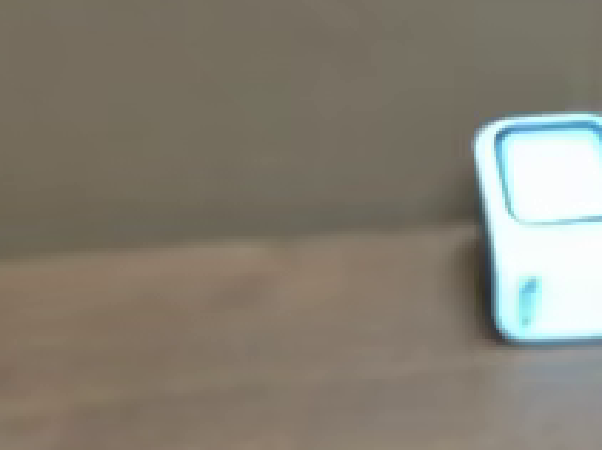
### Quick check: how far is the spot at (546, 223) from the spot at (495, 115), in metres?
About 0.134 m apart.

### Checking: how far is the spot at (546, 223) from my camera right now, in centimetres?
51.5 cm from the camera.

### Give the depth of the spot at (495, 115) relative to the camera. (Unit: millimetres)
That's 628 mm.

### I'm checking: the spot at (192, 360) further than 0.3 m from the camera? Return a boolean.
True

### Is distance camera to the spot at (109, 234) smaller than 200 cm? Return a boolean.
True

